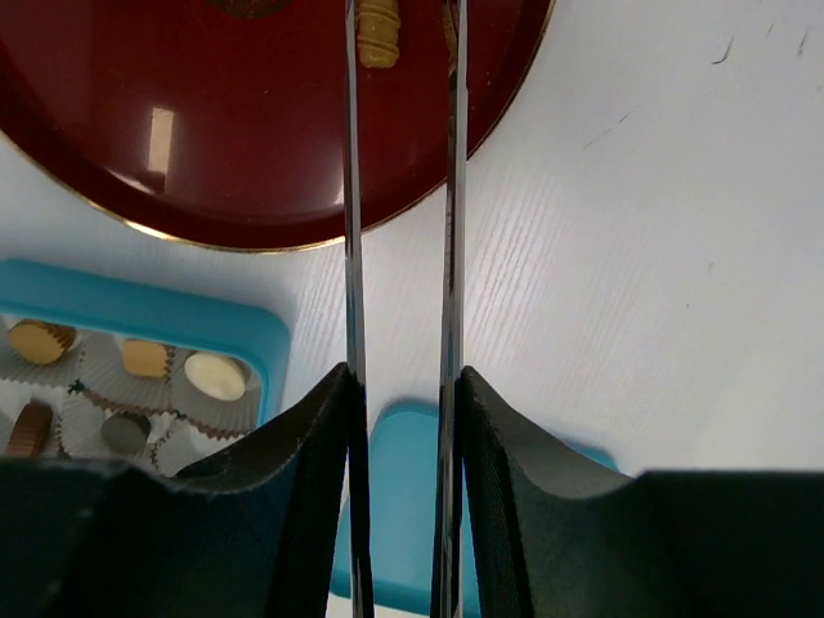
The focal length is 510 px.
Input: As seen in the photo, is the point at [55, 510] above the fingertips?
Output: no
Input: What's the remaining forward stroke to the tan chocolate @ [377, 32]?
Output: approx. 174 mm
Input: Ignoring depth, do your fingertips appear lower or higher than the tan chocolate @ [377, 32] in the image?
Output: lower
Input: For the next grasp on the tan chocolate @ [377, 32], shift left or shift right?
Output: left
